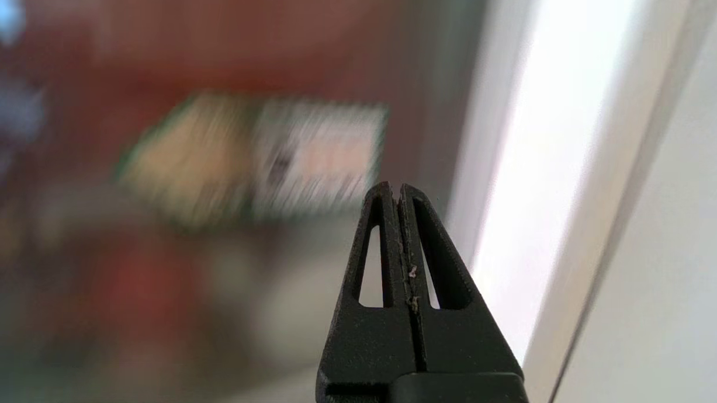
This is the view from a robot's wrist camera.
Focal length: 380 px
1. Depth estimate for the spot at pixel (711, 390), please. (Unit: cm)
35.5 centimetres
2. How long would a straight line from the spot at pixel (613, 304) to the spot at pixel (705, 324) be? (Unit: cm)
8.2 centimetres
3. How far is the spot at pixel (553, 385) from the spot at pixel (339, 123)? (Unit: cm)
44.2 centimetres
